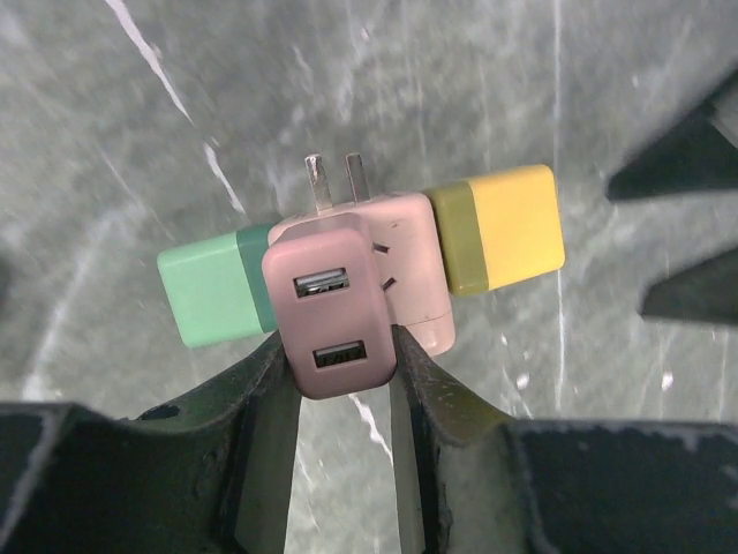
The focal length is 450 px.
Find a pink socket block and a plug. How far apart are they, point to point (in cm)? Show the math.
Pink socket block: pixel (318, 323), depth ≈ 11.8 cm
Plug: pixel (498, 222), depth ≈ 15.9 cm
Offset in the image plane ≈ 6.7 cm
Depth offset = 15.9 - 11.8 = 4.1 cm
Total distance = √(offset in the image plane² + depth offset²) = √(6.7² + 4.1²) = 7.9 cm
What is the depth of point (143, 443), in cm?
4.4
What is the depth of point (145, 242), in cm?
18.7
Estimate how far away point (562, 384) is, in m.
0.261
